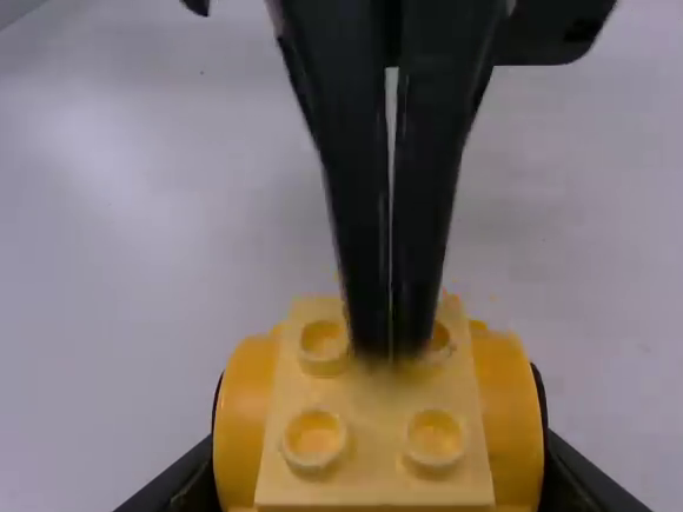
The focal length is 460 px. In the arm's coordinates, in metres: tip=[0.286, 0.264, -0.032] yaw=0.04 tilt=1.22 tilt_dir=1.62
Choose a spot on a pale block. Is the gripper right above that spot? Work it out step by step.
Pale block: pixel (375, 460)
Where the gripper would land: (381, 457)
Offset right in the image ≈ -0.001 m
Offset up in the image ≈ -0.014 m
Image right, in the arm's axes = (cos(yaw), sin(yaw)) = (cos(0.04), sin(0.04)) = (0.999, 0.040)
Image up, in the arm's axes = (-sin(yaw), cos(yaw)) = (-0.040, 0.999)
Move = offset right × image right + offset up × image up = -0.001 × (0.999, 0.040) + (-0.014) × (-0.040, 0.999) = (0.000, -0.014) m
Target = tip + move = (0.286, 0.264) + (0.000, -0.014) = (0.286, 0.250) m
Distance to move = √(0.000² + (-0.014)²) = 0.014 m
Lined up (within 0.02 m)? 0.014 < 0.02, so yes
